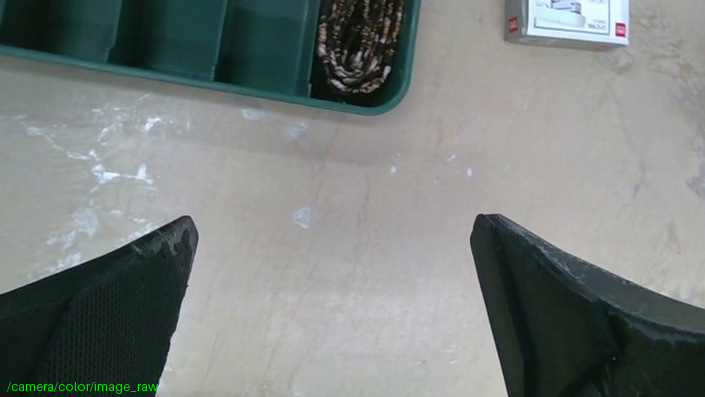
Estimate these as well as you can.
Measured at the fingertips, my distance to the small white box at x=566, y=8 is 0.343 m.
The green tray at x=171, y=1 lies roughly 0.273 m from the fingertips.
